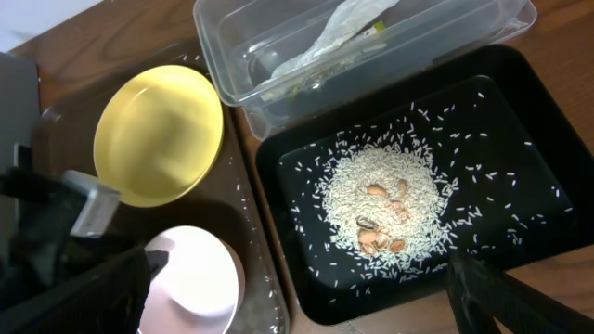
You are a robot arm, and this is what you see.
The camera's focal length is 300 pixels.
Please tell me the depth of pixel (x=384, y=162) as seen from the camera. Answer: 31.4 cm
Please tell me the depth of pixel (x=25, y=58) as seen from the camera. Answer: 47.2 cm
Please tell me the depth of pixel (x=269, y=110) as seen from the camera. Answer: 35.1 cm
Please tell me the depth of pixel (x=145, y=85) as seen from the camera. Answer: 40.2 cm
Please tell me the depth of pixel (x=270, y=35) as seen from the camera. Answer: 36.8 cm
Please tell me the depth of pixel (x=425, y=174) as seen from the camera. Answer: 30.1 cm
